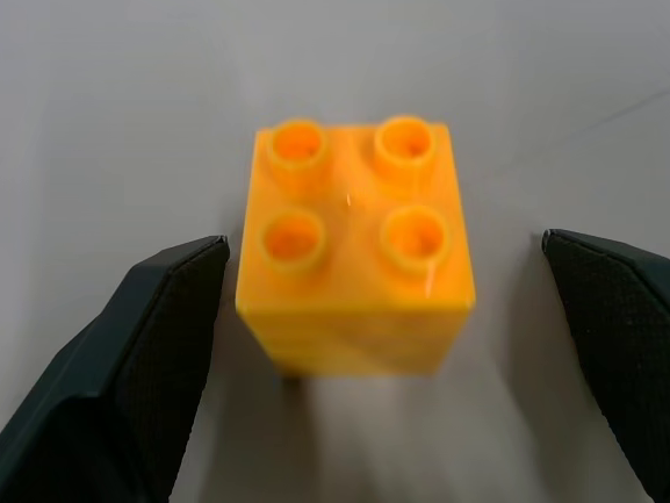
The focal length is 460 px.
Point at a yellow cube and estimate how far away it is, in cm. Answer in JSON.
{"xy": [355, 285], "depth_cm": 6.5}
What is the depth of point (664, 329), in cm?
6.3
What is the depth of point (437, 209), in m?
0.071
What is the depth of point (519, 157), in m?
0.116
